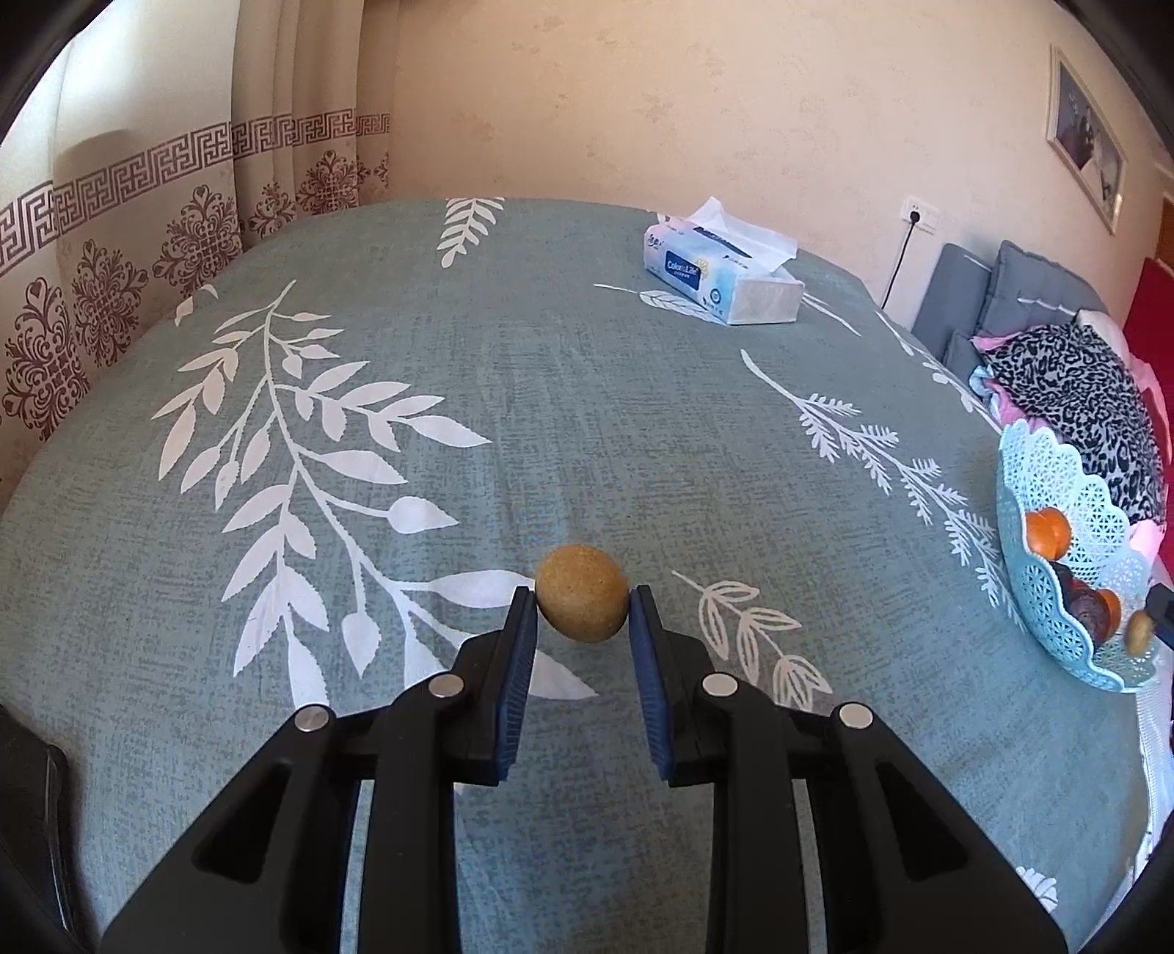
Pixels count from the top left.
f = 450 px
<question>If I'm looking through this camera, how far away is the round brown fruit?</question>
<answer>The round brown fruit sits 116mm from the camera.</answer>
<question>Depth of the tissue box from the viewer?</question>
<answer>In this image, the depth of the tissue box is roughly 306mm.</answer>
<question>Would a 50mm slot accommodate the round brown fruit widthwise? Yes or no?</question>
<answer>yes</answer>
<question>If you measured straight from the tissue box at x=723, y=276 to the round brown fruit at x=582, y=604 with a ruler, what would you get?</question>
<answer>The estimated distance from the round brown fruit to the tissue box is 289mm.</answer>
